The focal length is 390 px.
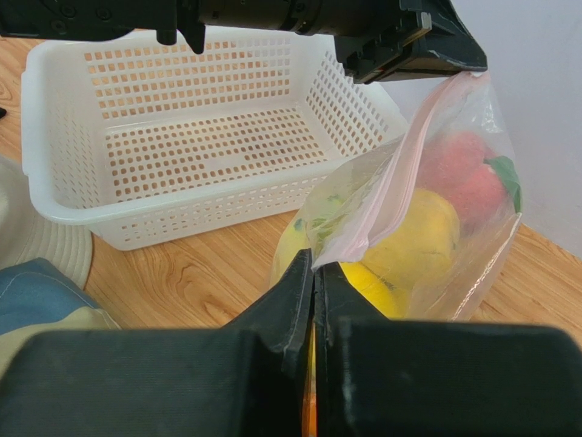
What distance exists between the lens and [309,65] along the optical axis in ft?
1.746

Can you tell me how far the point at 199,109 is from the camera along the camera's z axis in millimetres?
527

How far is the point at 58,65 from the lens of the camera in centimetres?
42.5

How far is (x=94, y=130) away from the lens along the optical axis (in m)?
0.484

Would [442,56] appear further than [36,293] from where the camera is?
No

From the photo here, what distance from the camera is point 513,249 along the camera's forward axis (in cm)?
45.2

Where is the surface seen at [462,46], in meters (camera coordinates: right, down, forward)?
(0.119, -0.118, 0.261)

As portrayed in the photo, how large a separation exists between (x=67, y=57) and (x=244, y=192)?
270 mm

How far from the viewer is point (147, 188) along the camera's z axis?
44.6 centimetres

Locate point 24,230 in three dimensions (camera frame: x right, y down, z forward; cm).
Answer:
(-22.3, 1.0, 33.8)

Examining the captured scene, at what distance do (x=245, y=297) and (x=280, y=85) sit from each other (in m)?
0.315

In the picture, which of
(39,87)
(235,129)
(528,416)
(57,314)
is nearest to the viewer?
(528,416)

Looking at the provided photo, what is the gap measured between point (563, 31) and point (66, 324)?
1.593 ft

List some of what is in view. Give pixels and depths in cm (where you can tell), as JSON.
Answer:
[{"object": "white basket", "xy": [184, 137], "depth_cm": 50.4}, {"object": "zip-top bag", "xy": [467, 264]}, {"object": "fake food", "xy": [416, 241]}]

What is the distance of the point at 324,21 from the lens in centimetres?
22.6

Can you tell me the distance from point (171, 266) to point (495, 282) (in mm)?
346

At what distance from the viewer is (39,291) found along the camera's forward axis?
305 mm

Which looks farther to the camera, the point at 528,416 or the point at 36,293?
the point at 36,293
